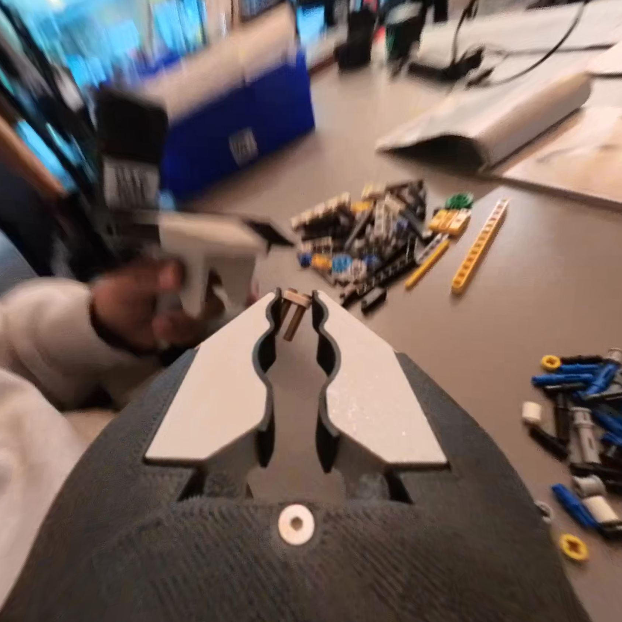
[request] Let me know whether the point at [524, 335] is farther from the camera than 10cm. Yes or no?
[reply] yes
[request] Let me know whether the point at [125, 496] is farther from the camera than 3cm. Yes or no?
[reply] yes
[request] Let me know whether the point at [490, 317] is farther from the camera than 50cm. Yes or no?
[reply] no
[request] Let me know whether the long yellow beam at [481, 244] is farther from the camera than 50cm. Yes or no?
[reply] no
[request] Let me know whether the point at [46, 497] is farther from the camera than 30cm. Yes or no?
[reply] no
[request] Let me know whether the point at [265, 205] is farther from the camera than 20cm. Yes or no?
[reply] yes
